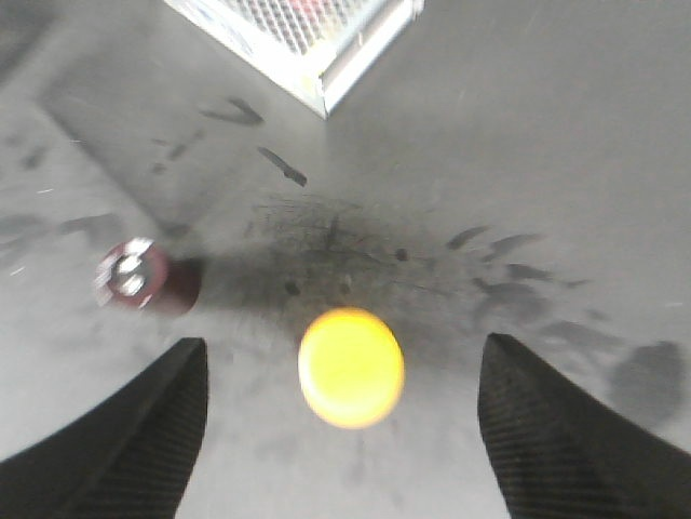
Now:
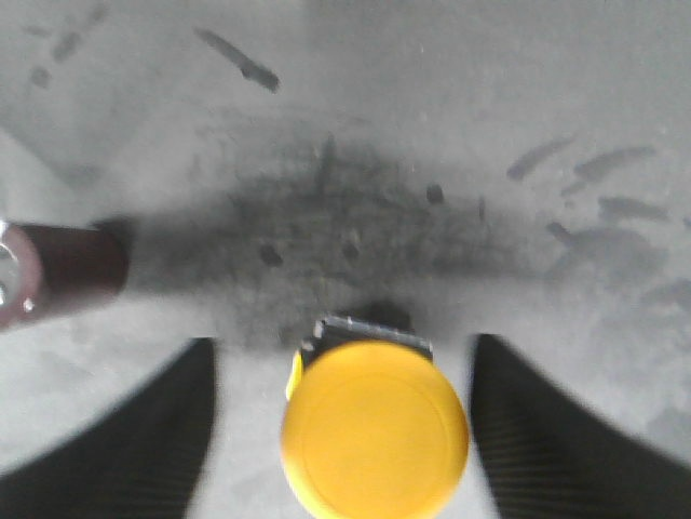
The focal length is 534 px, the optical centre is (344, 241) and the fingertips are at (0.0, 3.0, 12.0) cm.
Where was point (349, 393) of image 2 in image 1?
[337, 337]
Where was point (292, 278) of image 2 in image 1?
[305, 304]
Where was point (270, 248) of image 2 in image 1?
[292, 283]
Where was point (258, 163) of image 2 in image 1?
[289, 229]
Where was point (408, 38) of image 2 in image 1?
[388, 159]
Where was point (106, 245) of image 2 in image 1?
[190, 273]
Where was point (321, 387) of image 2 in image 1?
[321, 335]
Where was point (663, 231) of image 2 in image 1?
[550, 288]
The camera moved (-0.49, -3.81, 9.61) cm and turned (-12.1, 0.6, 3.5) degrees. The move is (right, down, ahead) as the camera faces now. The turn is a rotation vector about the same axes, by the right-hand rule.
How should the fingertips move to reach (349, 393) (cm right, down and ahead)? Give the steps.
Same point in image 1: (337, 337)
Lens distortion: small
Corrected for the turn = (337, 337) rotated by (12.1, -0.6, -3.5) degrees = (334, 224)
Shift in y = 224 - 393 = -169 px
Pixels from centre = 224 - 241 = -17 px
Depth = (focal length * move down - pixels from centre * move ahead) / shift = (534 * (-3.81) - (-17) * 9.61) / (-169) = (-2034.54 - (-163.37)) / (-169) = -1871.17 / (-169) = 11.1 cm
Right of the camera = (x - centre x) * depth / focal length = (349 - 344) * 11.1 / 534 = 0.1 cm
Down from the camera = (y - centre y) * depth / focal length = (393 - 241) * 11.1 / 534 = 3.2 cm
From the fingertips = (right, down, depth) - fingertips = (0.1, 3.2, 11.1) - (0.0, 3.0, 12.0) = (0.1, 0.2, -0.9) cm
Would the fingertips close on that exact spot? yes
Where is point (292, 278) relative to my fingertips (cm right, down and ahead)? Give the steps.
Same point in image 1: (305, 304)
Lens distortion: small
Corrected for the turn = (305, 304) rotated by (12.1, -0.6, -3.5) degrees = (300, 193)
Shift in y = 193 - 278 = -85 px
Pixels from centre = 193 - 241 = -48 px
Depth = (focal length * move down - pixels from centre * move ahead) / shift = (534 * (-3.81) - (-48) * 9.61) / (-85) = (-2034.54 - (-461.28)) / (-85) = -1573.26 / (-85) = 18.5 cm
Right of the camera = (x - centre x) * depth / focal length = (292 - 344) * 18.5 / 534 = -1.8 cm
Down from the camera = (y - centre y) * depth / focal length = (278 - 241) * 18.5 / 534 = 1.3 cm
From the fingertips = (right, down, depth) - fingertips = (-1.8, 1.3, 18.5) - (0.0, 3.0, 12.0) = (-1.8, -1.7, 6.5) cm
Would the fingertips close on that exact spot? no
